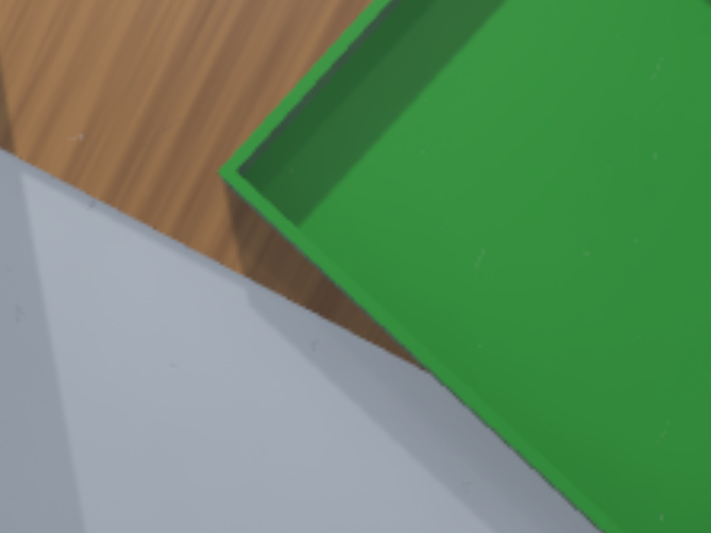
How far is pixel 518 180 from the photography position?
0.271 meters

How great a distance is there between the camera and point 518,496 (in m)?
0.268

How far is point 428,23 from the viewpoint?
27.4cm

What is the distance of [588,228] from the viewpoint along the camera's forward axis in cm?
27.1
